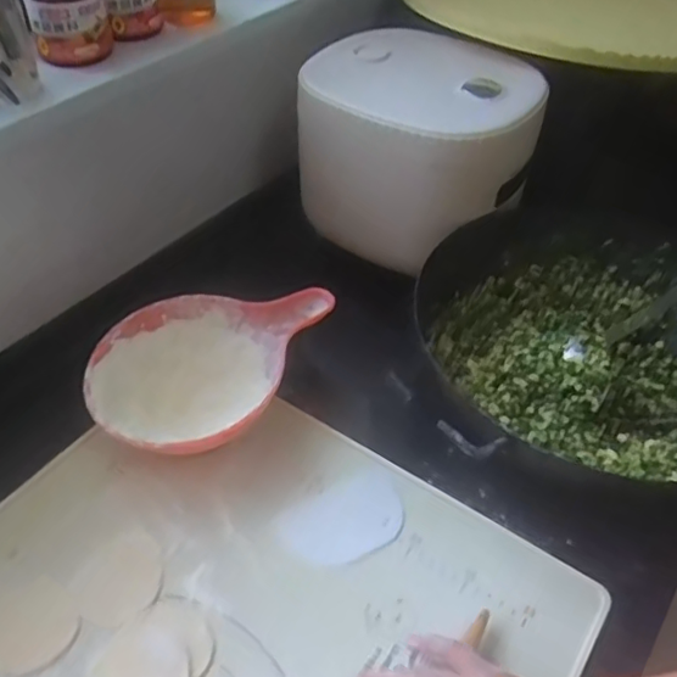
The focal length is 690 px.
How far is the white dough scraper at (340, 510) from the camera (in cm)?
56.7
